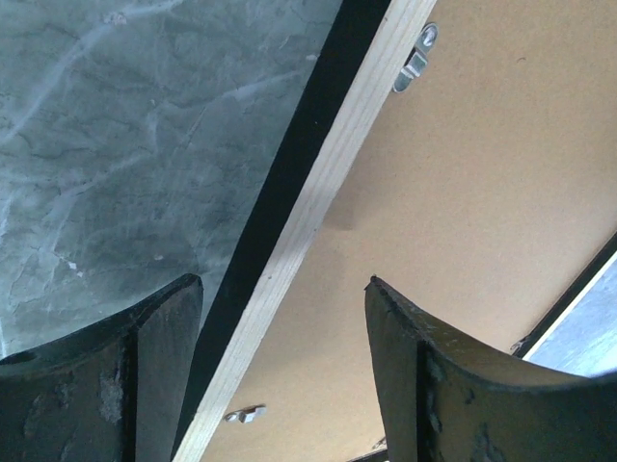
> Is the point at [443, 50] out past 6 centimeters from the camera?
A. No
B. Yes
B
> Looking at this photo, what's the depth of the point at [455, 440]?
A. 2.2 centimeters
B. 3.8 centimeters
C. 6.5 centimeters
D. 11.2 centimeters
C
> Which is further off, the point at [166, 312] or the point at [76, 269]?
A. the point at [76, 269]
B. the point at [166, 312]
A
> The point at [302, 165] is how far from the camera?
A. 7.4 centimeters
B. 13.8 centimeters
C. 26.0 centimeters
B
